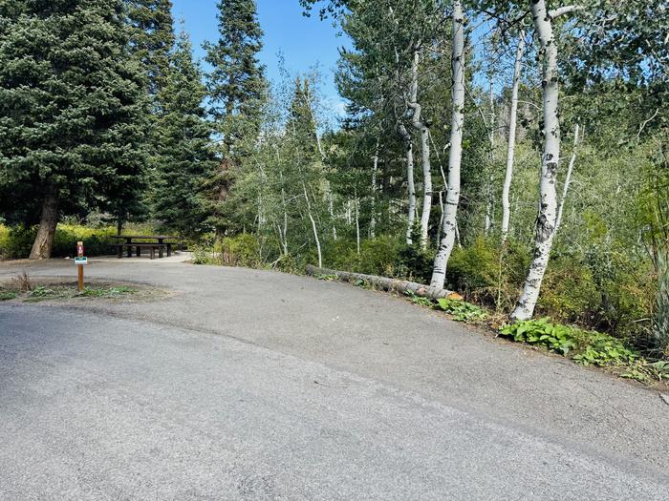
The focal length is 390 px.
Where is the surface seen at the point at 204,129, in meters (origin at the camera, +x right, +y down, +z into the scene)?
(-6.64, -6.18, 19.98)

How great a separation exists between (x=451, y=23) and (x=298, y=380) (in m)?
7.74

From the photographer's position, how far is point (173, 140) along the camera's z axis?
20469 millimetres

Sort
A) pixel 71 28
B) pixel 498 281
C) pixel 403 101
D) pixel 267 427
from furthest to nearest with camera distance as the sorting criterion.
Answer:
pixel 71 28 > pixel 403 101 > pixel 498 281 > pixel 267 427

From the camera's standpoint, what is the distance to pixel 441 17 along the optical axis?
750 centimetres

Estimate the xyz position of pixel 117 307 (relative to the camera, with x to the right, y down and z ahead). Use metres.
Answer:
(-3.20, 0.84, 5.78)

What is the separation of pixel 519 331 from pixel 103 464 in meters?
4.37

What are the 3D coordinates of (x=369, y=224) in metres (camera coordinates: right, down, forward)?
(1.32, -0.98, 14.86)

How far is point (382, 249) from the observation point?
10.3m

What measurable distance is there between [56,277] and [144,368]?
7.28m

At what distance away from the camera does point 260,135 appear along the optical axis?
13258 mm

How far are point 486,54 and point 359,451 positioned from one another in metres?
7.79

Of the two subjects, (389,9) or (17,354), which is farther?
(389,9)

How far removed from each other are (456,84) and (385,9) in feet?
6.80

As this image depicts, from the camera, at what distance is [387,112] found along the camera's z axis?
9500 millimetres

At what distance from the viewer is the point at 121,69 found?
13.1m

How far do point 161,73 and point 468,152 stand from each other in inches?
1029

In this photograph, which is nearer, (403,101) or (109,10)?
(403,101)

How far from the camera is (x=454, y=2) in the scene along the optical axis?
6.84 m

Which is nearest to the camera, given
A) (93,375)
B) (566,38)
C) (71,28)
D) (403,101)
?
(93,375)

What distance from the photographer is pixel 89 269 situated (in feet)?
34.2

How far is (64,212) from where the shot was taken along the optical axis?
1497cm

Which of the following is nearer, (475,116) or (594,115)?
(594,115)
